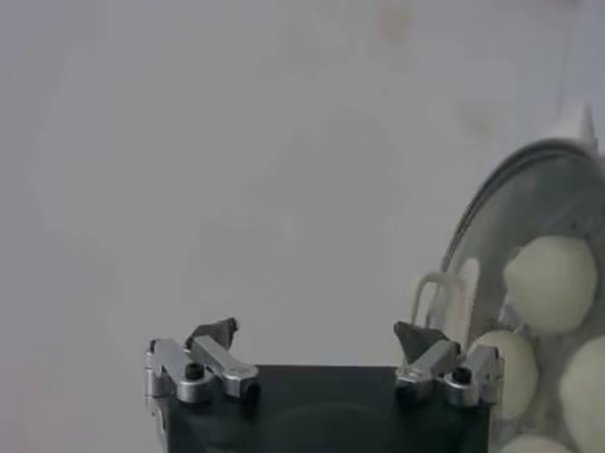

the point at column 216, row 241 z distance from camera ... 0.68 m
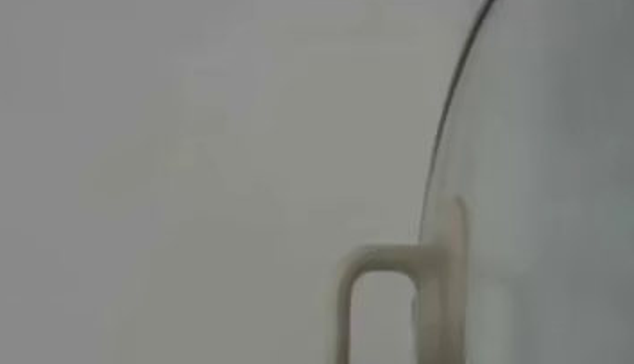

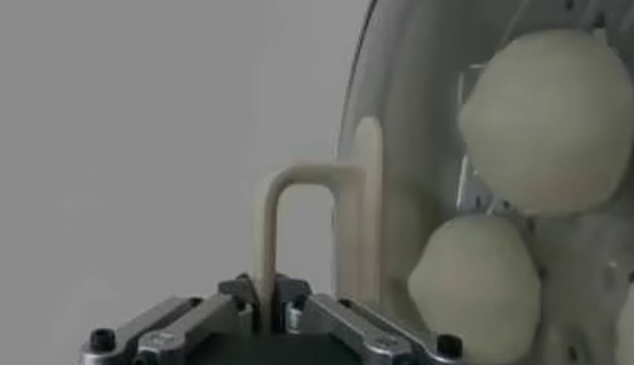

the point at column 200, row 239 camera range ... 0.53 m
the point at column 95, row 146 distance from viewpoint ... 0.51 m
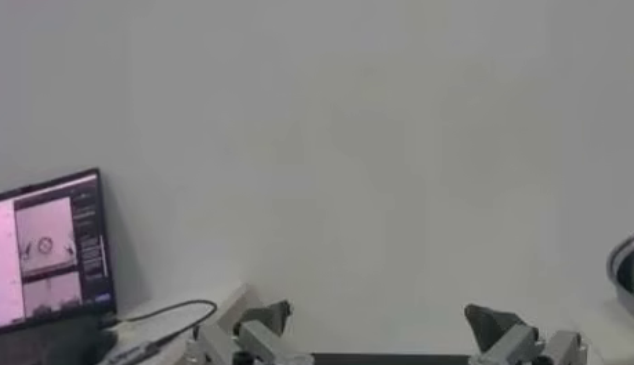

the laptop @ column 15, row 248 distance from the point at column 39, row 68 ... 0.32 m
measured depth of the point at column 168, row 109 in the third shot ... 0.52 m
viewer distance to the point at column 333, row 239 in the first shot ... 0.67 m
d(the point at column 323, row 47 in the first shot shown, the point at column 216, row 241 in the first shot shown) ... 0.39 m
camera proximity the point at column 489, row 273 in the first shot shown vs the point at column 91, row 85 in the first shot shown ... the point at column 489, row 273 in the first shot shown
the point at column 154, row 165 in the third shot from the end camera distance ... 0.54 m
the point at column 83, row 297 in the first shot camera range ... 0.67 m
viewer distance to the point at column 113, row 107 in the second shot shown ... 0.55 m
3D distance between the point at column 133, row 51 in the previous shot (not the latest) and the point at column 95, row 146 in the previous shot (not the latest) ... 0.10 m
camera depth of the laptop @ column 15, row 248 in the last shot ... 0.84 m
